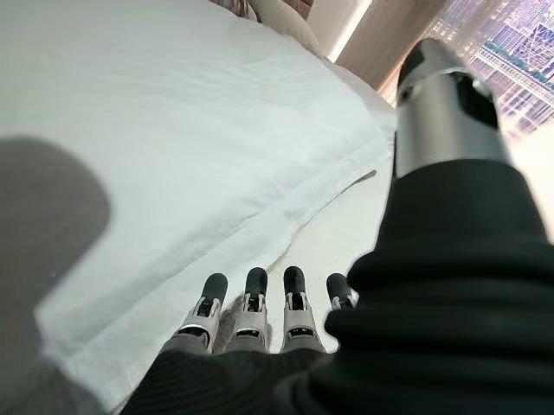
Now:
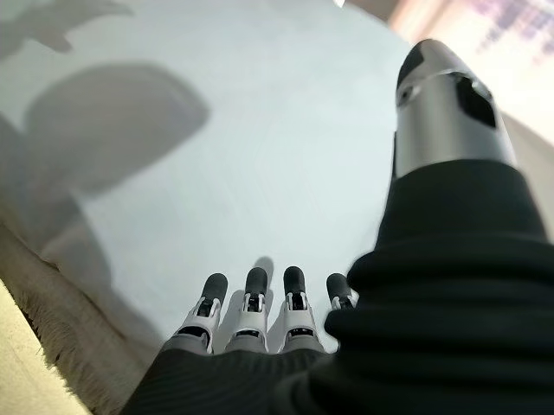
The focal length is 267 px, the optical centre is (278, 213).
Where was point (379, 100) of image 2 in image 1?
[265, 139]
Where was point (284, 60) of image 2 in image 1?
[188, 91]
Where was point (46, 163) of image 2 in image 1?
out of view
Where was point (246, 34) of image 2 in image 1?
[164, 64]
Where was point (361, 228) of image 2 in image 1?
[183, 242]
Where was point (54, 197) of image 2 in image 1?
out of view
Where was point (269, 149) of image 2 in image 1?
[120, 156]
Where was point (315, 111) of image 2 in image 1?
[190, 135]
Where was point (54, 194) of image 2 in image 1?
out of view
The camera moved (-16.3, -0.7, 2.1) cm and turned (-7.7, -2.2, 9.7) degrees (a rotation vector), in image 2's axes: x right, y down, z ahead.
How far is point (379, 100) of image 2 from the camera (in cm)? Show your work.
Same point in image 1: (265, 139)
Lens distortion: small
Without the rotation = (265, 139) rotated by (7.7, 2.2, -9.7) degrees = (259, 102)
Shift in x = 259 - 379 = -120 px
Pixels from centre = 259 - 278 = -19 px
Depth = (focal length * move right - pixels from centre * move ahead) / shift = (267 * (-16.3) - (-19) * 2.1) / (-120) = (-4352.1 - (-39.9)) / (-120) = -4312.2 / (-120) = 35.9 cm
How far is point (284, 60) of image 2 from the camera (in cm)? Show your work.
Same point in image 1: (188, 91)
Lens distortion: small
Without the rotation = (188, 91) rotated by (7.7, 2.2, -9.7) degrees = (170, 64)
Shift in x = 170 - 284 = -114 px
Pixels from centre = 170 - 278 = -108 px
Depth = (focal length * move right - pixels from centre * move ahead) / shift = (267 * (-16.3) - (-108) * 2.1) / (-114) = (-4352.1 - (-226.8)) / (-114) = -4125.3 / (-114) = 36.2 cm
